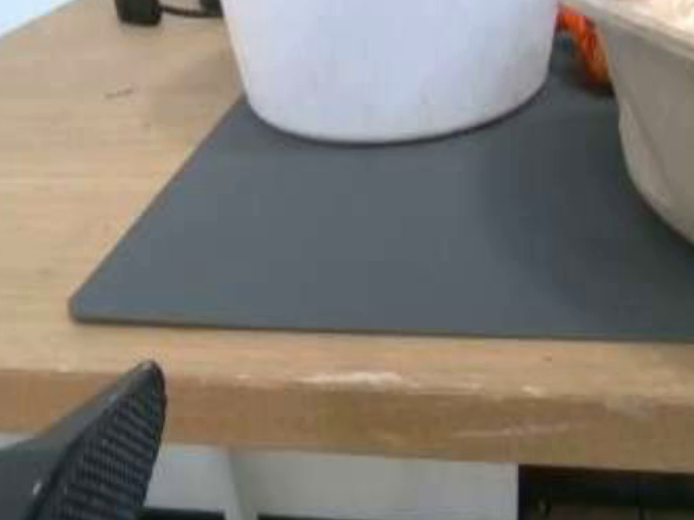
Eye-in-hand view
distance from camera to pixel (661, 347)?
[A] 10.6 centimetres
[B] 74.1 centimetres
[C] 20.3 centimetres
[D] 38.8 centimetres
[C]
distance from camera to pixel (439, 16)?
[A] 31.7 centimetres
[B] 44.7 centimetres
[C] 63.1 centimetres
[A]
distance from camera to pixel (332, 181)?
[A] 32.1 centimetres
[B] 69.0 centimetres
[A]
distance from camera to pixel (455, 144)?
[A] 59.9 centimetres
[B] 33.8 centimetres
[B]
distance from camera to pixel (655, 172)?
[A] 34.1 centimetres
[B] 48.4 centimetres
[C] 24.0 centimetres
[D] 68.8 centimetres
[C]
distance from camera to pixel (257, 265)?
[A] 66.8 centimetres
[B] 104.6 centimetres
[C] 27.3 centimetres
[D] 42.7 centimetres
[C]
